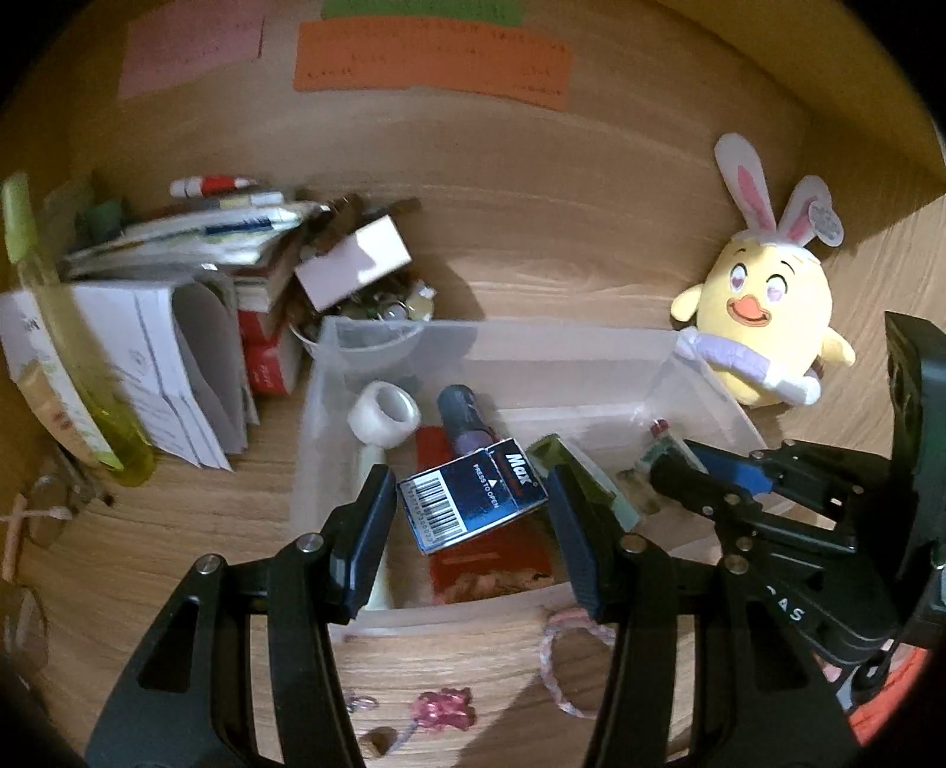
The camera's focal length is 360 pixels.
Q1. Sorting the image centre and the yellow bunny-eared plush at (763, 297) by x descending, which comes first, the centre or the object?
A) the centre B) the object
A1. B)

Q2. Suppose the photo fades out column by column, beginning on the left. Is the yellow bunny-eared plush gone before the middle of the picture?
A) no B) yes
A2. A)

